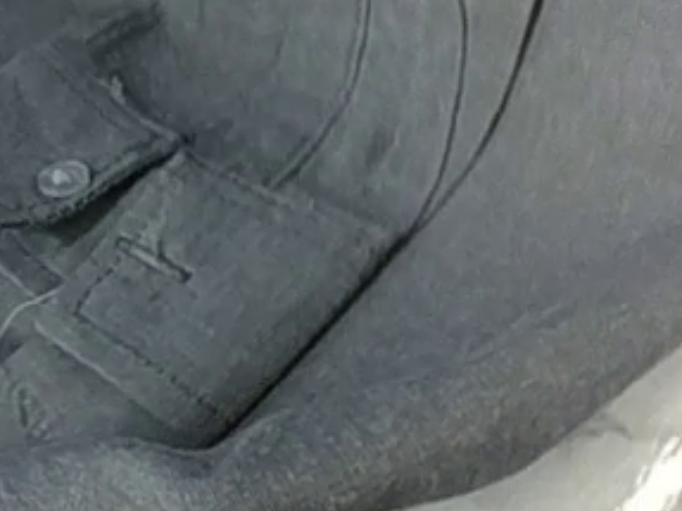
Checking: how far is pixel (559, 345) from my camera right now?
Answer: 0.132 m
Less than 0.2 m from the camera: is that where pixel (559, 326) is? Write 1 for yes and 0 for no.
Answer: 1
